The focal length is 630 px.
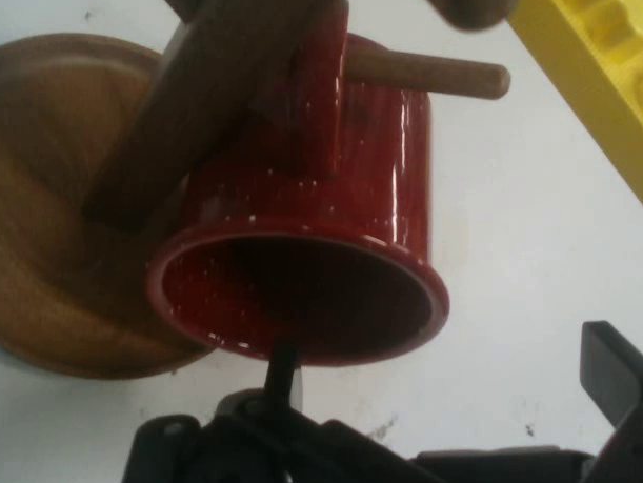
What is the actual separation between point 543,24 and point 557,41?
25mm

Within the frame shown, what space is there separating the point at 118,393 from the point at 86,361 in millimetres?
20

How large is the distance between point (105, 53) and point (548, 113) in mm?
321

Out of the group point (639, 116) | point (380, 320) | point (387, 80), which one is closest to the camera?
point (387, 80)

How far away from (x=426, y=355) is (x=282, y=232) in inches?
7.52

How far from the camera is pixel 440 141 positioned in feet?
1.316

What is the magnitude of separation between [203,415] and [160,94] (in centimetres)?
14.7

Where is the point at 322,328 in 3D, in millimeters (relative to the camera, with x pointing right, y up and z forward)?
(0, -35, 257)

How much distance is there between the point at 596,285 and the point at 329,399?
8.95 inches

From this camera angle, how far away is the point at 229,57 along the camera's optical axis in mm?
163

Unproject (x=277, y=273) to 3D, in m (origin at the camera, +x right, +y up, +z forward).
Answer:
(-0.019, -0.014, 0.272)

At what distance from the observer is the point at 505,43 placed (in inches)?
18.55

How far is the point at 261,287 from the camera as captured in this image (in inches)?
10.47

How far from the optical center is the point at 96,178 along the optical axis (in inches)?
9.56

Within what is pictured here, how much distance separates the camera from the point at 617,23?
697 millimetres

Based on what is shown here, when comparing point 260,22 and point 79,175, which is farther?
point 79,175

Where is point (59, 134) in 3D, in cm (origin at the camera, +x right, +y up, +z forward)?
(-10.9, 4.5, 26.8)

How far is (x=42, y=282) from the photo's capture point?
0.811 ft

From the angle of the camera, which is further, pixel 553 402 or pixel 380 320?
pixel 553 402

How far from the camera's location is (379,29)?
0.406m

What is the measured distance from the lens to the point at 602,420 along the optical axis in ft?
1.297

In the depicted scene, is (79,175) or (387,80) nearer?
(387,80)

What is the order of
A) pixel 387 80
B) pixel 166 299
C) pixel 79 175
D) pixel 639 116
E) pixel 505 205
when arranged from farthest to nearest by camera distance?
pixel 639 116 → pixel 505 205 → pixel 79 175 → pixel 166 299 → pixel 387 80
